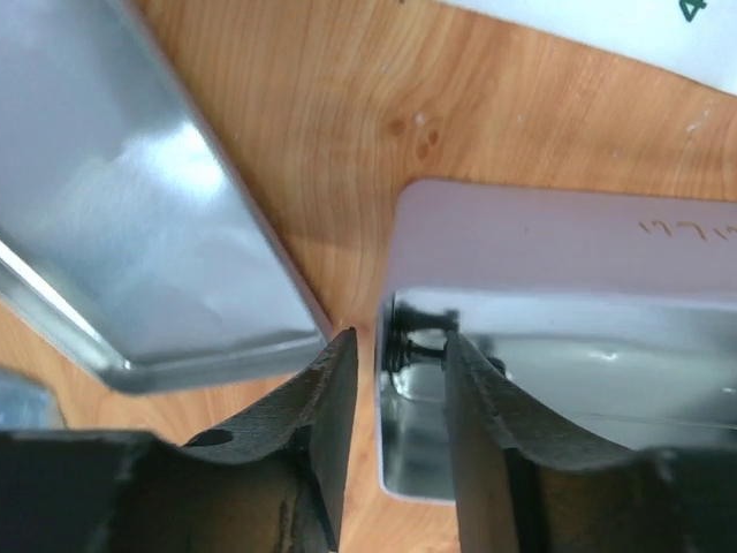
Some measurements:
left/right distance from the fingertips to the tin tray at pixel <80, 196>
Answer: 11.2 centimetres left
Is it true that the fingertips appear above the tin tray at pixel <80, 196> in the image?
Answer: no
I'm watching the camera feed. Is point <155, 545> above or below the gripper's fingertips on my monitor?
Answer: below
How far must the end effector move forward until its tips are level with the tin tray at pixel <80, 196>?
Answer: 5.0 centimetres
